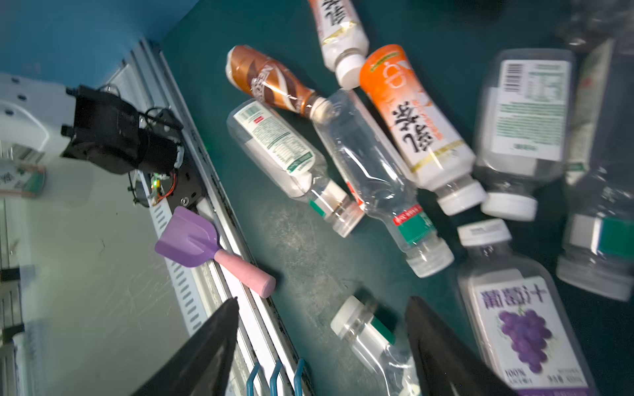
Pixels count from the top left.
1. Holding the pale trowel handle @ [261, 282] still, which way must the gripper be shifted, right or left as the camera sees it, to end up at the pale trowel handle @ [261, 282]?
(A) right (B) left
(B) left
2. If you nudge a selection box from the grape-label bottle @ [525, 334] to the pale trowel handle @ [261, 282] on this image using arrow keys, do you press left or right?
(A) left (B) right
(A) left
3. Moving straight at a fixed speed, which of the pale trowel handle @ [261, 282] or the grape-label bottle @ [525, 334] would take the camera fewer seconds to touch?
(A) the pale trowel handle (B) the grape-label bottle
(B) the grape-label bottle
4. To tow the grape-label bottle @ [525, 334] further from the centre of the photo, which side of it should the rope be tied to, right or left?
(A) right (B) left
(A) right
